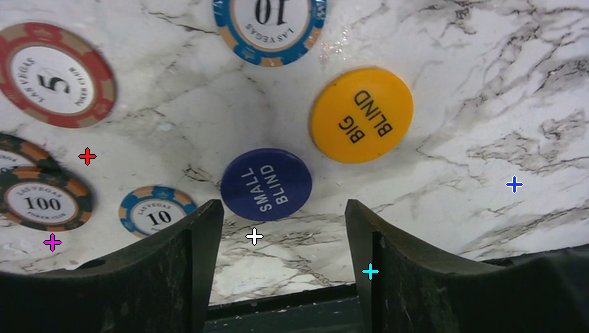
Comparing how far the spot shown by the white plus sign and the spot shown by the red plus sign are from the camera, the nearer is the spot shown by the red plus sign.
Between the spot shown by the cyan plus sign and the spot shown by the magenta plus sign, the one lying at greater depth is the spot shown by the magenta plus sign.
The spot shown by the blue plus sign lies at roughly 19.1 centimetres from the camera.
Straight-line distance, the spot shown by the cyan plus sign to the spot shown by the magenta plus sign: 17.1 centimetres.
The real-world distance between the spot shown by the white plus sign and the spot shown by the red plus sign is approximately 9.7 centimetres.
